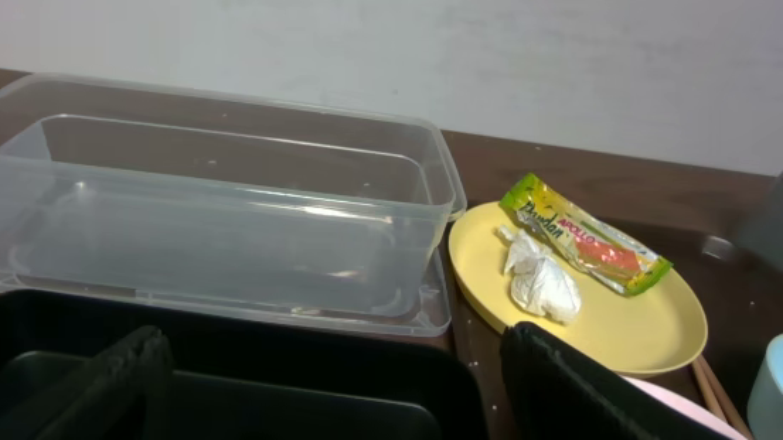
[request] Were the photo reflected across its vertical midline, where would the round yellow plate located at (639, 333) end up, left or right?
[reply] left
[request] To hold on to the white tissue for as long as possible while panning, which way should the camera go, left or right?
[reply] right
